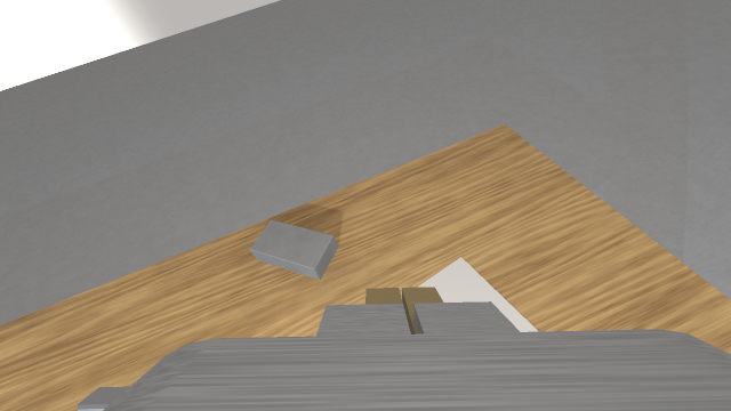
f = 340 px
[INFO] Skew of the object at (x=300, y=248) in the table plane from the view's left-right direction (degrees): 23
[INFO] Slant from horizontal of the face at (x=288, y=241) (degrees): 0
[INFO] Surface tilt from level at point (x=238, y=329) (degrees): 0
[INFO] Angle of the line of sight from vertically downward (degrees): 43
